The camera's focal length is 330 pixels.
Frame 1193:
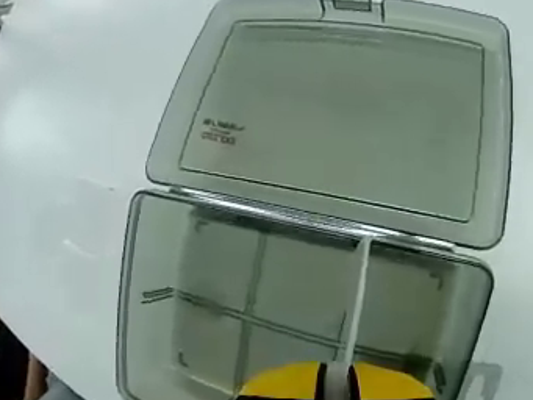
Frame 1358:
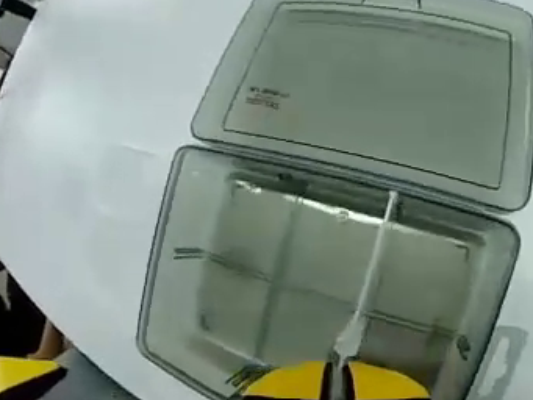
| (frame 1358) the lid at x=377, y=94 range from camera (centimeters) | 15 |
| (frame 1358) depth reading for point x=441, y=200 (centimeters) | 12 |
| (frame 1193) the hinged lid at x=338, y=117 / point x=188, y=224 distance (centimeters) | 11 |
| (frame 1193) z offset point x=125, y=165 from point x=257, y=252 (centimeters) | 4 |
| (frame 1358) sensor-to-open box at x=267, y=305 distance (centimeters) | 18 |
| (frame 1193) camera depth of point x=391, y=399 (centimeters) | 7 |
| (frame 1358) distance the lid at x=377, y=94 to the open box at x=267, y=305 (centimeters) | 13 |
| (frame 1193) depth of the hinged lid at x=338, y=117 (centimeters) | 15 |
